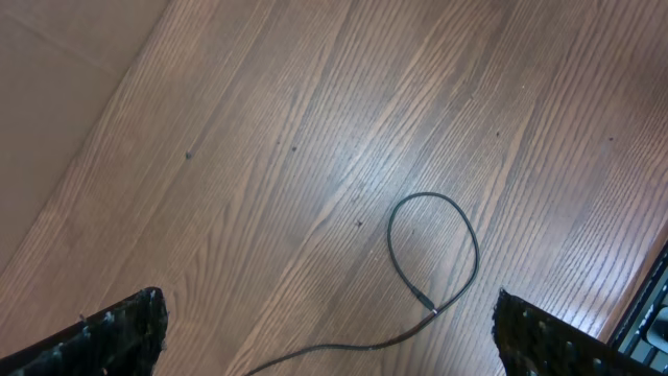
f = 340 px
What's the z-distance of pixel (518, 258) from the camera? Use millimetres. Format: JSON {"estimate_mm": 414}
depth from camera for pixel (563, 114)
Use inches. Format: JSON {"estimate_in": 16.7}
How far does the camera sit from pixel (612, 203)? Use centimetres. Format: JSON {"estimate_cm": 40.5}
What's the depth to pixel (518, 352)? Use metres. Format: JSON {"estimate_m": 0.084}
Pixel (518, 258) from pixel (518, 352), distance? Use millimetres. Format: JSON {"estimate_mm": 378}
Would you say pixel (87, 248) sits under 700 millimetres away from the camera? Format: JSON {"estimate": true}
